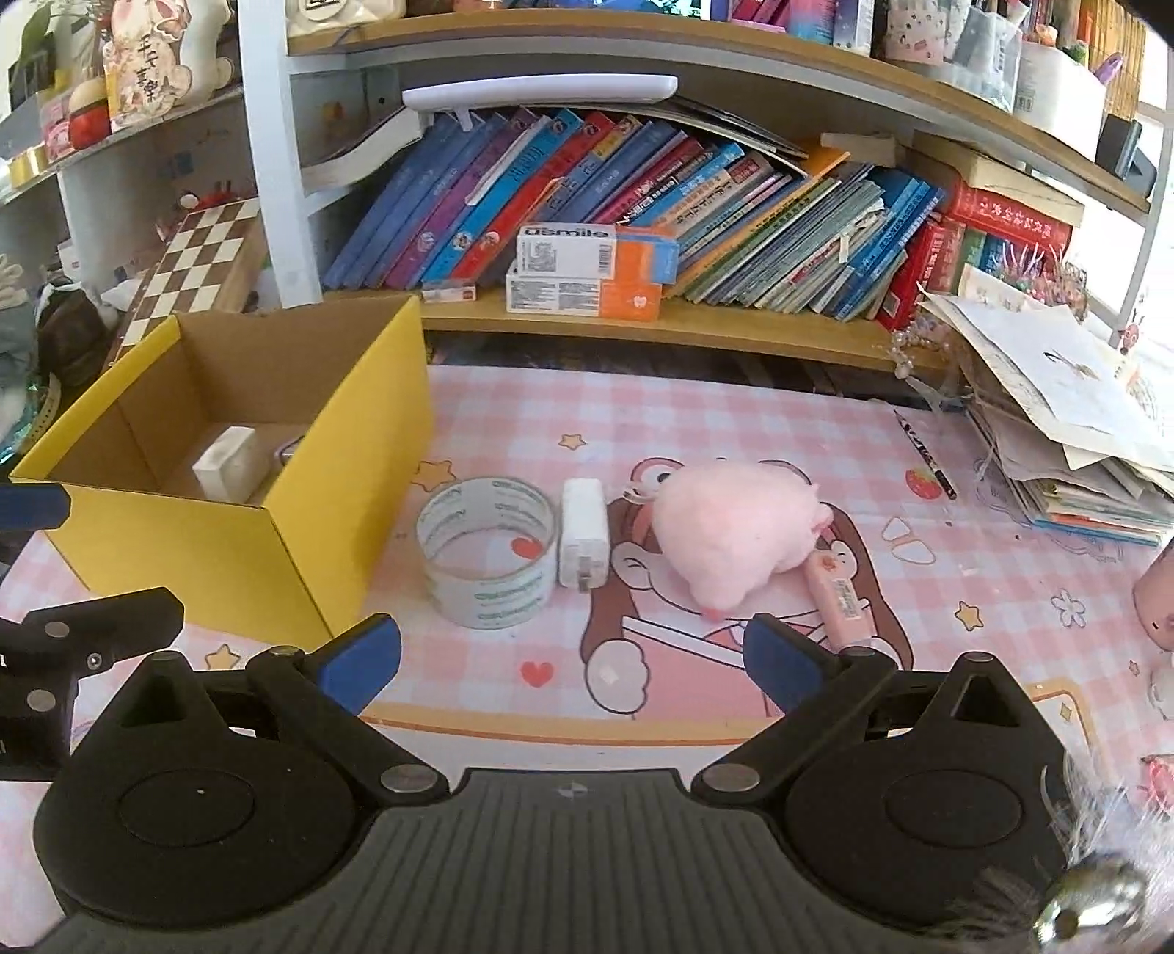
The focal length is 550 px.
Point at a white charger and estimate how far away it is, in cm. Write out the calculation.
Location: (584, 533)
Endpoints: (582, 591), (587, 479)
Size in pixels = sqrt((587 - 582)**2 + (591 - 479)**2) = 112 px
True size ~ 6.8 cm
Distance from the camera = focal length * true size / size in pixels = 550 * 6.8 / 112 = 33.4 cm
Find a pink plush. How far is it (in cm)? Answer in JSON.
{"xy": [734, 533], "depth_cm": 28.0}
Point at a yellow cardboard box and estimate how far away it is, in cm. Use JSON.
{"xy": [221, 542], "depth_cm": 22.2}
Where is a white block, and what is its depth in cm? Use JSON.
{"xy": [227, 459], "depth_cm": 34.7}
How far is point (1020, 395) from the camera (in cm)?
28.6
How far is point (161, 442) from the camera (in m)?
0.377
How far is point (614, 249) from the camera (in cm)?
46.4
